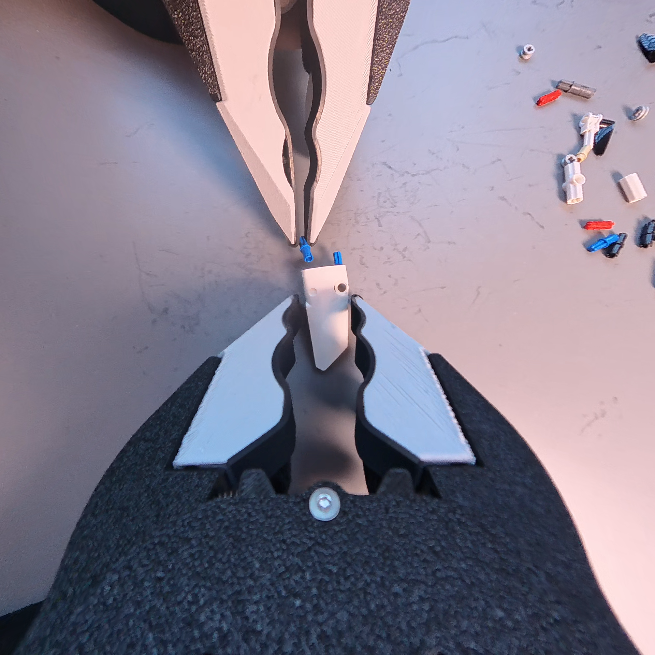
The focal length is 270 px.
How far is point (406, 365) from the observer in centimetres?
9.1

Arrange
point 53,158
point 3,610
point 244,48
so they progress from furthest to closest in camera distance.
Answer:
1. point 53,158
2. point 3,610
3. point 244,48

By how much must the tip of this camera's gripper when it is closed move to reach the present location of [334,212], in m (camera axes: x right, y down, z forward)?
(0.004, -0.055, 0.014)

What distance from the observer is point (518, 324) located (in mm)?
159

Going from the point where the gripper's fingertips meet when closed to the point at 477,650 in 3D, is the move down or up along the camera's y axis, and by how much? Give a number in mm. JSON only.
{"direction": "down", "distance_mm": 58}

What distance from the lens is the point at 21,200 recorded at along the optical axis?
16.1 cm

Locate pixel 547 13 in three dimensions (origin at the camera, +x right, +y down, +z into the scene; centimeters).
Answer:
(15.7, -22.4, 19.6)

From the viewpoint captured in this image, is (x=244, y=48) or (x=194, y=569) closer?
(x=194, y=569)

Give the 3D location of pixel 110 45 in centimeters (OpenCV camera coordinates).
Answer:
(-14.2, -18.4, 18.0)

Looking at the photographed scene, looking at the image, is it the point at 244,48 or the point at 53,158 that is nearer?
the point at 244,48

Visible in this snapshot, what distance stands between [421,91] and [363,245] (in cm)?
11.6

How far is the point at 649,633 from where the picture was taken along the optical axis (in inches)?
5.29

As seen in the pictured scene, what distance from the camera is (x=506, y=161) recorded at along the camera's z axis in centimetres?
17.6

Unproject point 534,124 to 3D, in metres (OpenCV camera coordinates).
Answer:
(0.136, -0.134, 0.181)

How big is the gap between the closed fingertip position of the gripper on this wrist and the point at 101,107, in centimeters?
18.9

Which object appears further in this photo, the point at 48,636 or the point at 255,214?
the point at 255,214

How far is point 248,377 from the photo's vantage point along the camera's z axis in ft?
0.281

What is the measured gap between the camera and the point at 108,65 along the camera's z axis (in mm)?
177

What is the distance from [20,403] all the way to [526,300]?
28.3cm

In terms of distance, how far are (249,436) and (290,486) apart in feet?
0.299

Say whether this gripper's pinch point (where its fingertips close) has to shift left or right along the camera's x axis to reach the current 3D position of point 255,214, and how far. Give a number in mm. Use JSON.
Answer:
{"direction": "left", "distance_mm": 43}

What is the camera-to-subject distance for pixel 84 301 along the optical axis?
6.01 inches

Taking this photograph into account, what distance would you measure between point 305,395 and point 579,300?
0.558 feet

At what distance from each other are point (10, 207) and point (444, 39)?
29.6 cm

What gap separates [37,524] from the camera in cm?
13.4

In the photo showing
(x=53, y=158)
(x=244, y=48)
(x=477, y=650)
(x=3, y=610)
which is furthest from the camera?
(x=53, y=158)

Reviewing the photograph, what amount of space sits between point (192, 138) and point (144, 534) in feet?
0.667
